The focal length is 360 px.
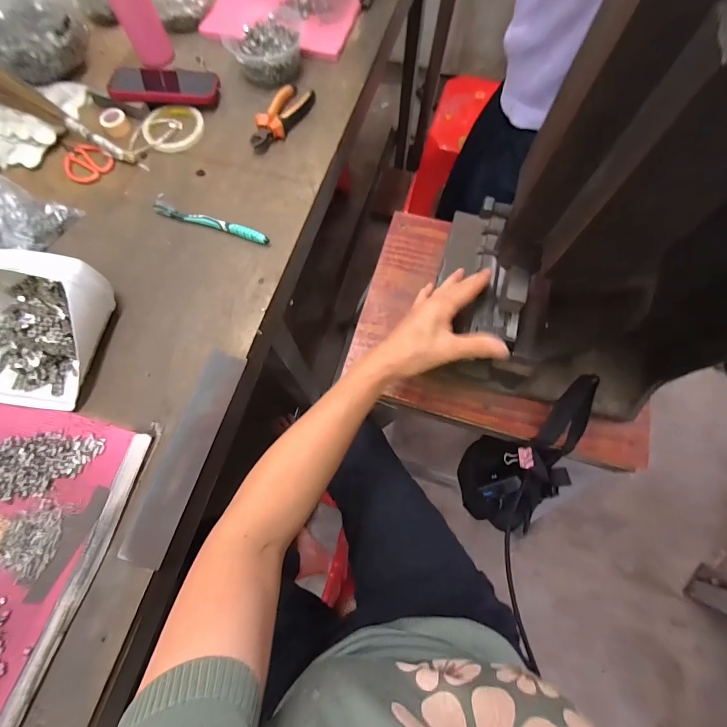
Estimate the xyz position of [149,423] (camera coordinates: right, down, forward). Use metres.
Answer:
(-0.258, 0.073, 0.431)

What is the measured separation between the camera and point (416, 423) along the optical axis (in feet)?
3.424

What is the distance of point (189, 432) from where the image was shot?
0.427 meters

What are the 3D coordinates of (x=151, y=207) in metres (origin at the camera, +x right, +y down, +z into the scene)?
(-0.320, -0.236, 0.540)

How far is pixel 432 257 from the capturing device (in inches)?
21.53

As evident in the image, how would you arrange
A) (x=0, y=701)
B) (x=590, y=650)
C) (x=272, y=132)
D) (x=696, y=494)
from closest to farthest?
(x=0, y=701) < (x=272, y=132) < (x=590, y=650) < (x=696, y=494)

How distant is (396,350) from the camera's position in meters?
0.351

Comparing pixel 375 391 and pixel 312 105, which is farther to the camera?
pixel 312 105

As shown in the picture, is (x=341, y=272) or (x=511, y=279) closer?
(x=511, y=279)

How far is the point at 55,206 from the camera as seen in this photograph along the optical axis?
51.0 cm

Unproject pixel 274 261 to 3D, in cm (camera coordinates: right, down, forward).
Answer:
(-12.5, -14.5, 50.5)

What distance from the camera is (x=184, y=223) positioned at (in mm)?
524

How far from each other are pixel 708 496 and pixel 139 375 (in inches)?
59.07

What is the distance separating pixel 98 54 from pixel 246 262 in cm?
52.9

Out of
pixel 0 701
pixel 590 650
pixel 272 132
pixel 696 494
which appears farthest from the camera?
pixel 696 494

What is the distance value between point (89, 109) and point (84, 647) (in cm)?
76.6

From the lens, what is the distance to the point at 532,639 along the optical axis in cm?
94.2

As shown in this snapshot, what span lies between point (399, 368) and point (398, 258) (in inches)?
10.22

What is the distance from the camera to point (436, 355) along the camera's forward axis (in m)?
0.353

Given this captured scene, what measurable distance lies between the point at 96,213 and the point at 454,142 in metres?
0.817

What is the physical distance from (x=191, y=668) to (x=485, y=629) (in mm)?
370

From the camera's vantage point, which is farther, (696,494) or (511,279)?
(696,494)

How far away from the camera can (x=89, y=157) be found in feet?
1.833
